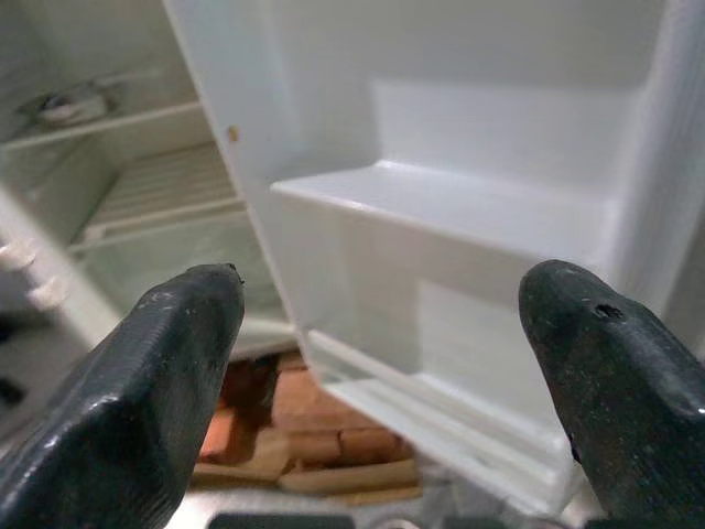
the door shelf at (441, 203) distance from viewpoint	34 centimetres
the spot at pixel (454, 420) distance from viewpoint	51 centimetres
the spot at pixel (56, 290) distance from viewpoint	69 centimetres
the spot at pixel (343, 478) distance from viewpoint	79 centimetres
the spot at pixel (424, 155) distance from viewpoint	35 centimetres
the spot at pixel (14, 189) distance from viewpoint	64 centimetres
